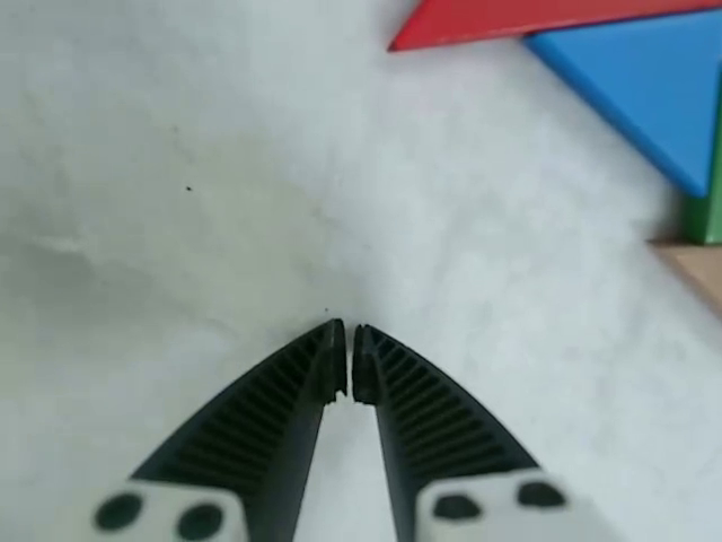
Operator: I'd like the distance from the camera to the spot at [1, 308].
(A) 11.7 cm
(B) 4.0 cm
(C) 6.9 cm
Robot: A
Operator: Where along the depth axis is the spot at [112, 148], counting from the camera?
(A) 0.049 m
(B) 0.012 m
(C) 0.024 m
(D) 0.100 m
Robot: D
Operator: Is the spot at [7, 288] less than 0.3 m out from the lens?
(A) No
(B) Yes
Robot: B
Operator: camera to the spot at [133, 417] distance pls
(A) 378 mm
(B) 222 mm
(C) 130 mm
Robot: C
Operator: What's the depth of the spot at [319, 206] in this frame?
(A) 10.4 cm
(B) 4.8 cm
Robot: A
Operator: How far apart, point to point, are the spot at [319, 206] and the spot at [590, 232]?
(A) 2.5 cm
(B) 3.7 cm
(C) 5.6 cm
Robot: C
